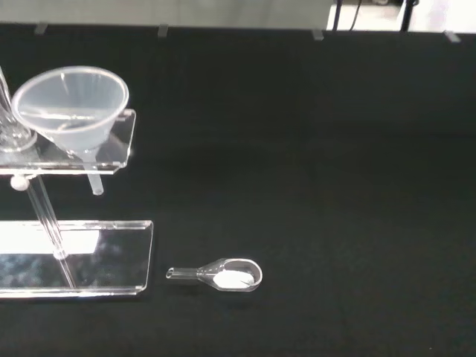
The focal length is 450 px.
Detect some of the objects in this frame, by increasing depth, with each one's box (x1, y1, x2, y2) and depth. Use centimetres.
- clear plastic funnel: [12, 66, 129, 152], 40.6 cm
- clear glass scoop: [166, 258, 263, 292], 51.1 cm
- clear acrylic stand: [0, 68, 153, 298], 52.3 cm

